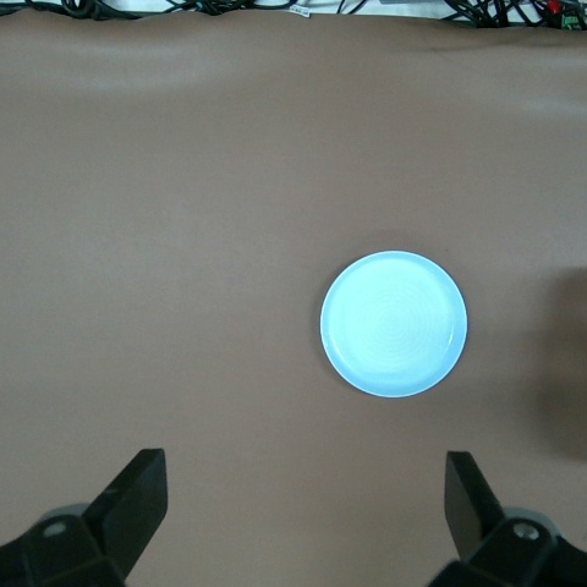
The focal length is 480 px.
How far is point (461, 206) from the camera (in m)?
0.619
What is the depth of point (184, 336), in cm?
61.9
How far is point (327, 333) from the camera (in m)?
0.606
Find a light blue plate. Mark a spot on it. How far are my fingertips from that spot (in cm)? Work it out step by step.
Where the fingertips would meet: pixel (305, 478), depth: about 16.4 cm
Light blue plate: pixel (395, 312), depth: about 61.6 cm
Forward = object depth - fingertip depth = 61.6 - 16.4 = 45.2 cm
Right of the fingertips: about 8.8 cm
Down from the fingertips: about -4.5 cm
Straight-line distance = sqrt(forward^2 + right^2 + down^2) = sqrt(45.2^2 + 8.8^2 + (-4.5)^2) = 46.3 cm
